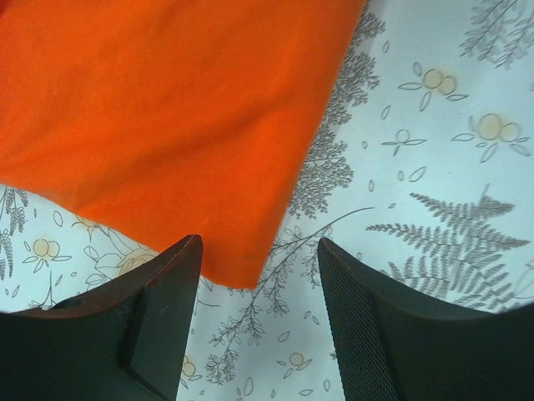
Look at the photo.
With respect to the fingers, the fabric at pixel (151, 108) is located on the left.
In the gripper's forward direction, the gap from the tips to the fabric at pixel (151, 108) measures 0.062 meters.
